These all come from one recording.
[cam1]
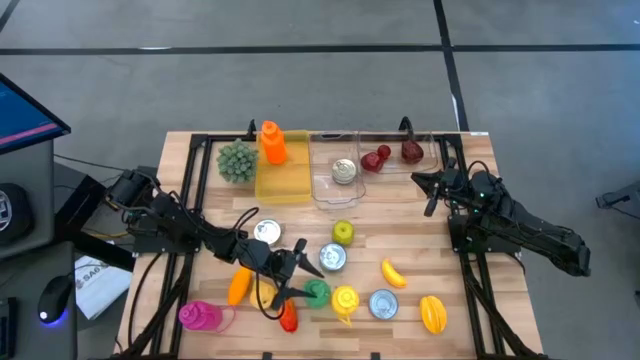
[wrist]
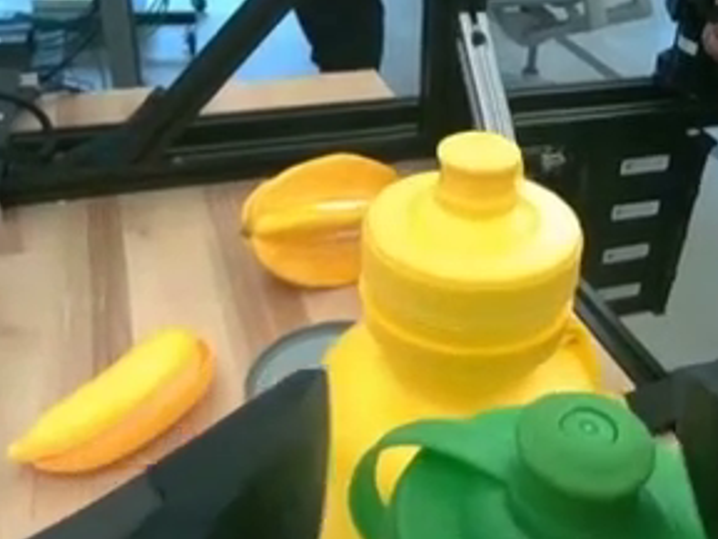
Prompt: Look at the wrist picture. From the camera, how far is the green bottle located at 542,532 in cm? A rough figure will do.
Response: Maybe 10 centimeters.

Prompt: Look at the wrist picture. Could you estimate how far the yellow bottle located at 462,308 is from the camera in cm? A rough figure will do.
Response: 16 centimeters, roughly.

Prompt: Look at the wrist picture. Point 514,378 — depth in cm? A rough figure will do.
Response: Somewhere near 17 centimeters.

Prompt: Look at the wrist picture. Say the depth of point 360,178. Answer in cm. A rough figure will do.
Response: 44 centimeters or so.

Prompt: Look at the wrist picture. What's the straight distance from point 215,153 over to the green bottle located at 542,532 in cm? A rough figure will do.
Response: Best guess: 49 centimeters.

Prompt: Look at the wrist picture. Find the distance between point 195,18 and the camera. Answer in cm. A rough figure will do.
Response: Approximately 324 centimeters.

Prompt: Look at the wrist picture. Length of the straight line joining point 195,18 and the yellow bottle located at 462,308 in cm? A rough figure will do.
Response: Around 331 centimeters, point to point.

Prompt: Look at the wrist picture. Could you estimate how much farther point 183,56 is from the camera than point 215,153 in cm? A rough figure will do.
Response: Point 183,56 is 252 centimeters farther back.

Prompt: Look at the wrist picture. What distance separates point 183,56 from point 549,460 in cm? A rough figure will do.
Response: 316 centimeters or so.

